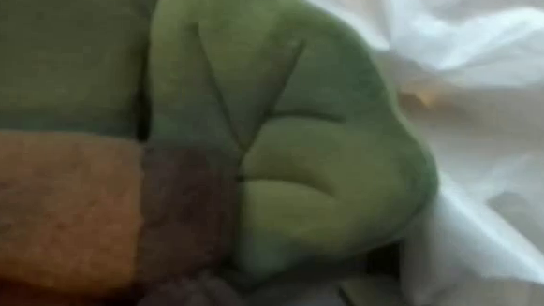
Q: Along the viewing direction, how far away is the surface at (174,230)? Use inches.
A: 4.7
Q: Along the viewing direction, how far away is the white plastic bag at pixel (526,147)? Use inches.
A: 5.1
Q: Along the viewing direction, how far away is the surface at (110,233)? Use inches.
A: 4.7
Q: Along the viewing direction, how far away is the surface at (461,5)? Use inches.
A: 4.8
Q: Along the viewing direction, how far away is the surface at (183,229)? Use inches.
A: 4.8
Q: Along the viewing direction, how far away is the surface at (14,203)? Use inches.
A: 4.7
